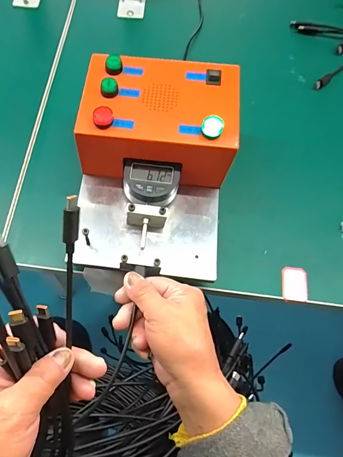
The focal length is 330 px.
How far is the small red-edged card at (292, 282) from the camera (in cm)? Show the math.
Edge pixels: (294, 267), (294, 301)
Physical span ≈ 3.5 cm
Apparent span = 301 - 267 = 34 px
Distance = focal length · physical span / apparent span = 330 · 3.5 / 34 = 34.0 cm
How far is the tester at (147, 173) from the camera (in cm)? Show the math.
Edge pixels: (115, 54), (115, 291)
Physical span ≈ 24.5 cm
Apparent span = 291 - 54 = 237 px
Distance = focal length · physical span / apparent span = 330 · 24.5 / 237 = 34.1 cm
